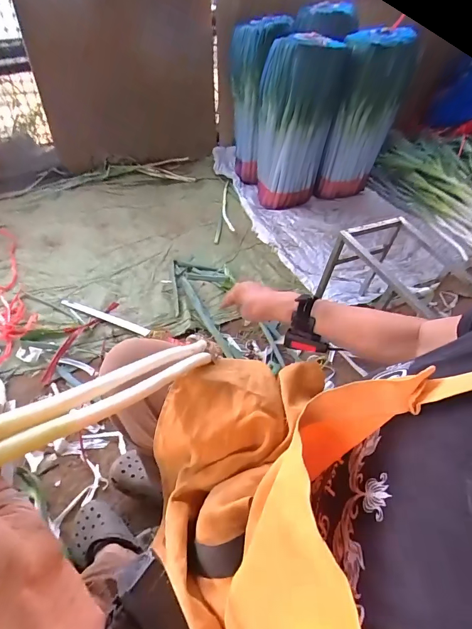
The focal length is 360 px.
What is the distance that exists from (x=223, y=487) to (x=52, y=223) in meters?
1.49

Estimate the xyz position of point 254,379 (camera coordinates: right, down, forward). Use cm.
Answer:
(2.5, 8.8, 49.3)

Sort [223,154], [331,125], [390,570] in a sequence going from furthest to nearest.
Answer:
[223,154]
[331,125]
[390,570]

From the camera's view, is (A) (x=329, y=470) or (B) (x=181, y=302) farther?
(B) (x=181, y=302)

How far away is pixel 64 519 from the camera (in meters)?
0.77

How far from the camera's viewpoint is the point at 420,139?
2131mm

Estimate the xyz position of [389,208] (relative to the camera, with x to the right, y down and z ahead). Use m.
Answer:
(0.754, -0.520, 1.792)

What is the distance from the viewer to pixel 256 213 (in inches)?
64.28

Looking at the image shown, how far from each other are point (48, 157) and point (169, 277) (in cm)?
98.5

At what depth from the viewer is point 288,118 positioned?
1408mm

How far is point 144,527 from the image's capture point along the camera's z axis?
2.480 feet

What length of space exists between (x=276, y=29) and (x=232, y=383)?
5.716 ft

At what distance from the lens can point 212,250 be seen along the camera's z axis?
4.797 ft

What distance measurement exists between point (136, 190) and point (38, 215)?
1.546 feet

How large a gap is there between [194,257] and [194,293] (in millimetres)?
236

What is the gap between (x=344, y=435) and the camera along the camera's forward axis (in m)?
0.26

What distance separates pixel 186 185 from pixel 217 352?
154.7 centimetres

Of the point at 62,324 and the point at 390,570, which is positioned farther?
the point at 62,324

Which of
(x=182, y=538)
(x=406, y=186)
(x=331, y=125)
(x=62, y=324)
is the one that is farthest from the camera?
(x=406, y=186)

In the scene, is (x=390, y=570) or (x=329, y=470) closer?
(x=390, y=570)

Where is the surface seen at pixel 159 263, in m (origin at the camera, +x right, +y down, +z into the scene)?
(-0.289, -0.193, 1.372)

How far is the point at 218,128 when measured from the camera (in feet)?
7.16

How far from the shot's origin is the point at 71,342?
1071mm
